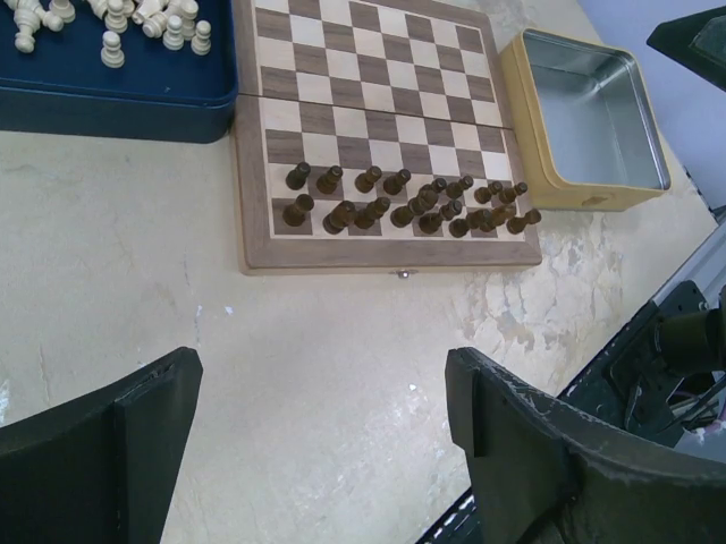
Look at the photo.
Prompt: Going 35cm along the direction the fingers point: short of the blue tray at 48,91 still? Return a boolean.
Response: False

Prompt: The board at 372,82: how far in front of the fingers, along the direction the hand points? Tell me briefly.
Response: Something like 35.1cm.

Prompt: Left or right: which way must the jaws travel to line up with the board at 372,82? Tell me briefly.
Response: right

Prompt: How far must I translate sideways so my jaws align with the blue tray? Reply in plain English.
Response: 18.5cm to the left to line up with the blue tray.

